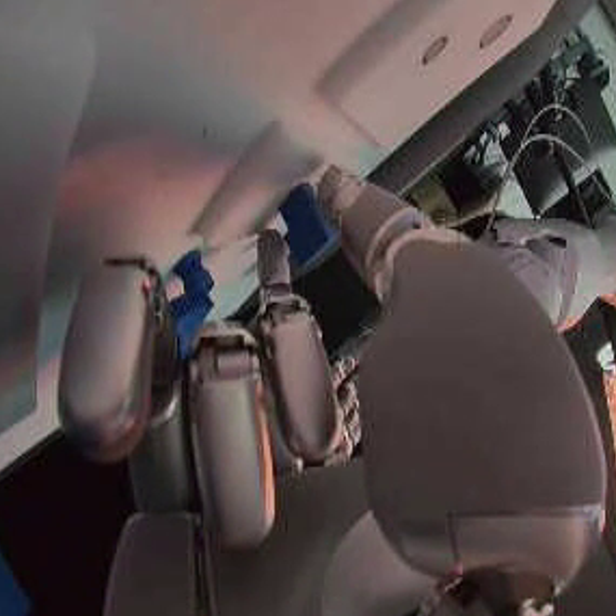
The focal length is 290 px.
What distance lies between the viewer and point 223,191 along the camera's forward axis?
4.01 inches

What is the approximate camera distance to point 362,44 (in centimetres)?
7.6

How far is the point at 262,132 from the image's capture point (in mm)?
89

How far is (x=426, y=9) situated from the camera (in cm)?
6.7

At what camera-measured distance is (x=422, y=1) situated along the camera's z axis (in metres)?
0.066

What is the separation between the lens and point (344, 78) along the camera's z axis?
0.084m

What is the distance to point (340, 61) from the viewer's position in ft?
0.262

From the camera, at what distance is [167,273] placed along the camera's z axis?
0.127 metres
